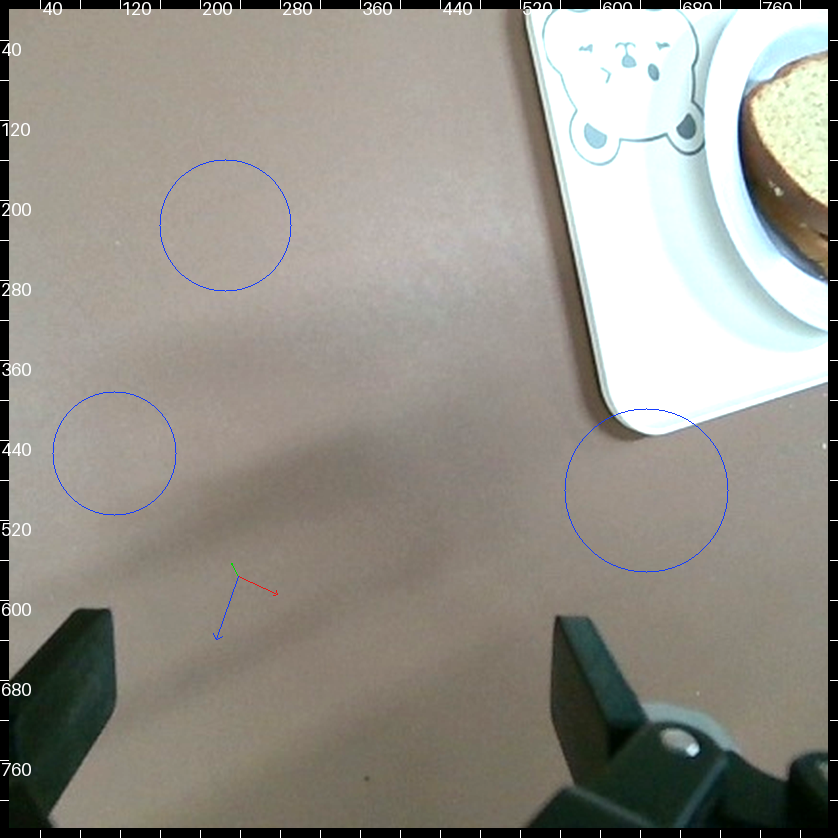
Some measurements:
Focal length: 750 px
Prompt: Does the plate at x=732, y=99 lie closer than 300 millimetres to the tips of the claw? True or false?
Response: false

